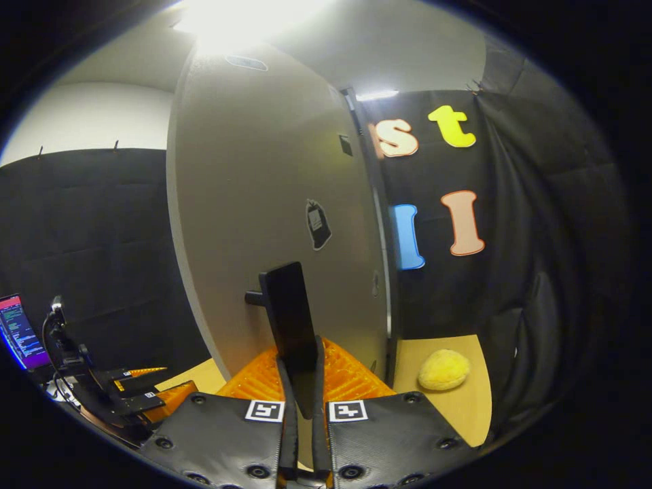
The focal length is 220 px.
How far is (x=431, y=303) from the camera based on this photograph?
85.1 centimetres

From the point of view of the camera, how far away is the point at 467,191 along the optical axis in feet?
2.490

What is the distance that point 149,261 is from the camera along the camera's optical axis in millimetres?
752

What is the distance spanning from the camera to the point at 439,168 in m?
0.788

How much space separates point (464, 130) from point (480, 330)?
1.068 m

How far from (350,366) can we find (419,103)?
3.848ft

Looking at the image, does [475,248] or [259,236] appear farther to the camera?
[475,248]

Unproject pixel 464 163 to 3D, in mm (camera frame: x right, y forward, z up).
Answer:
(618, 747, 402)

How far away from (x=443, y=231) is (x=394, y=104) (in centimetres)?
71.3

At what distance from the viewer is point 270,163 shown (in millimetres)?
156

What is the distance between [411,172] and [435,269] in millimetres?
473

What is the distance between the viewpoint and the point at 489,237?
2.454 feet

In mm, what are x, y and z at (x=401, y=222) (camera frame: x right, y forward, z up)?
(306, 833, 101)

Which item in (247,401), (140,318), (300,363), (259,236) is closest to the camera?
(247,401)

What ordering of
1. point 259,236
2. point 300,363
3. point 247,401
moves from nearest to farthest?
point 247,401
point 300,363
point 259,236

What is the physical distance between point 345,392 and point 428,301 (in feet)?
3.021

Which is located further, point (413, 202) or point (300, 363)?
point (413, 202)

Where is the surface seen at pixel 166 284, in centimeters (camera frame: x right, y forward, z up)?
(-75.5, 81.4, -21.7)

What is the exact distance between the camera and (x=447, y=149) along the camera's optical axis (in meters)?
0.766

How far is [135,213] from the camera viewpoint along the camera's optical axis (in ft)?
2.306

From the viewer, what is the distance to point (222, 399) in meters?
0.056

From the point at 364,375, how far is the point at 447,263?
0.882m

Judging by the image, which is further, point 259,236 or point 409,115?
point 409,115
